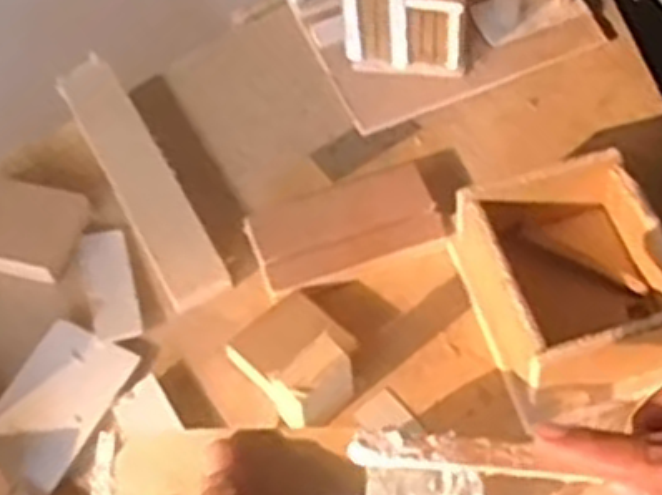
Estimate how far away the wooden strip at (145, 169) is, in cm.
64.4
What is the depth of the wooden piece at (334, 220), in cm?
62.0
